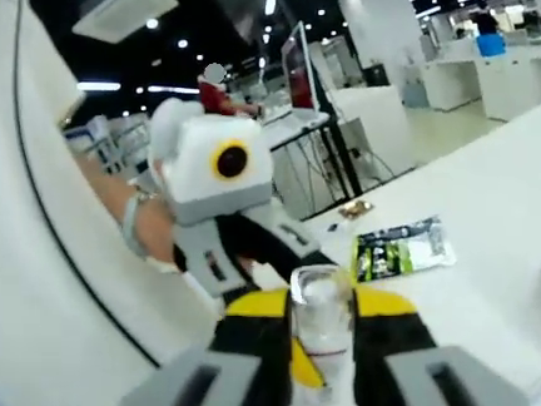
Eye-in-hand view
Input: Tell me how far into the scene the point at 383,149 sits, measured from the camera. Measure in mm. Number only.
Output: 1941
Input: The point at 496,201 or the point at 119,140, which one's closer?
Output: point at 496,201
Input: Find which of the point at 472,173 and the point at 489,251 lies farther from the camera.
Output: point at 472,173
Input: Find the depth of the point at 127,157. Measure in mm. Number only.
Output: 4545
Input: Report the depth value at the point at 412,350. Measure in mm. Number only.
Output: 62
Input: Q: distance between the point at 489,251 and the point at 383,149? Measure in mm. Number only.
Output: 1853
